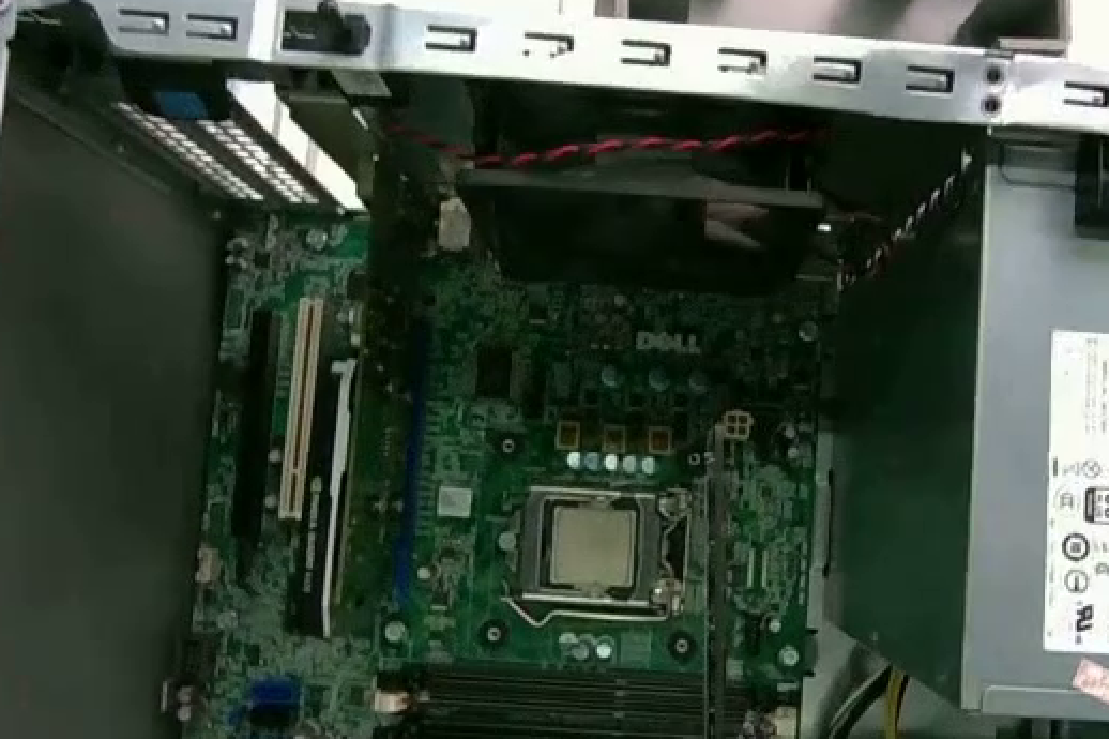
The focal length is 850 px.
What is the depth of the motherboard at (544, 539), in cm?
34.0
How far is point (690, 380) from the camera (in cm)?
34.2
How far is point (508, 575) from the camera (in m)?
0.340
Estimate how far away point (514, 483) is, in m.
0.342
